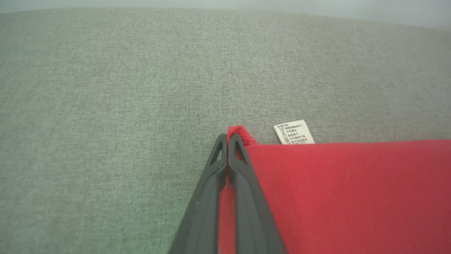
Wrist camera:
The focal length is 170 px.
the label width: 17 millimeters
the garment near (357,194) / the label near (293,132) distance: 57 millimeters
